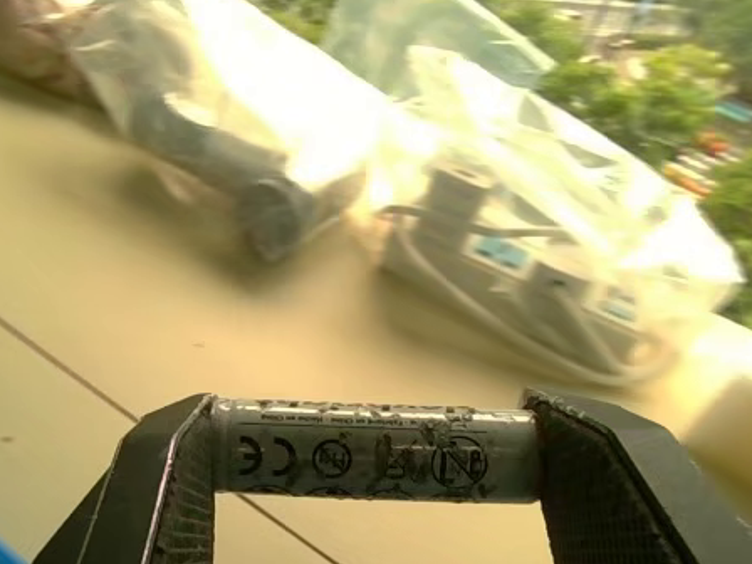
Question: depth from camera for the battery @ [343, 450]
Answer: 9.4 centimetres

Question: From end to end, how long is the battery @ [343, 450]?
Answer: 4.5 centimetres

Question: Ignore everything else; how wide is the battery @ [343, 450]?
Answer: 1.3 centimetres

